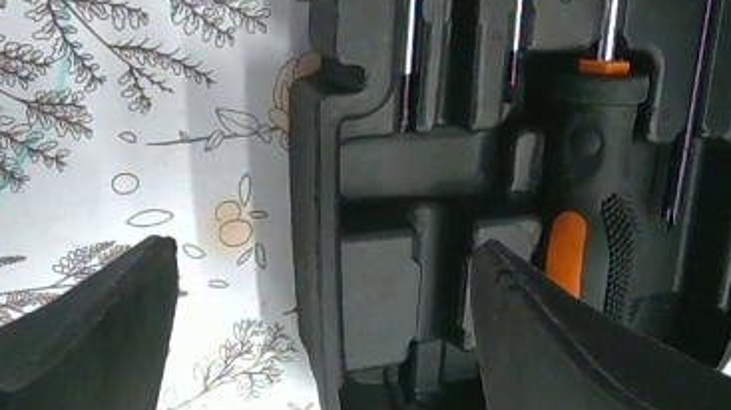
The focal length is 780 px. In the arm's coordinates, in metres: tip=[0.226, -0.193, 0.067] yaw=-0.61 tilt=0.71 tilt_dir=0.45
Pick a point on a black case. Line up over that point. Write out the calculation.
Black case: at (395, 209)
Where the gripper would land: (233, 170)
Error right in the picture ≈ 0.038 m
Error up in the picture ≈ -0.010 m
Picture right, in the arm's axes = (cos(yaw), sin(yaw)) = (cos(-0.61), sin(-0.61)) = (0.820, -0.573)
Picture up, in the arm's axes = (-sin(yaw), cos(yaw)) = (0.573, 0.820)
Move = error right · picture right + error up · picture up = 0.038 · (0.820, -0.573) + (-0.010) · (0.573, 0.820) = (0.025, -0.030) m
Goal = tip + move = (0.226, -0.193) + (0.025, -0.030) = (0.251, -0.223) m
Distance to move = √(0.025² + (-0.030)²) = 0.039 m
Lined up before moving (within 0.02 m)? 0.039 ≥ 0.02, so no
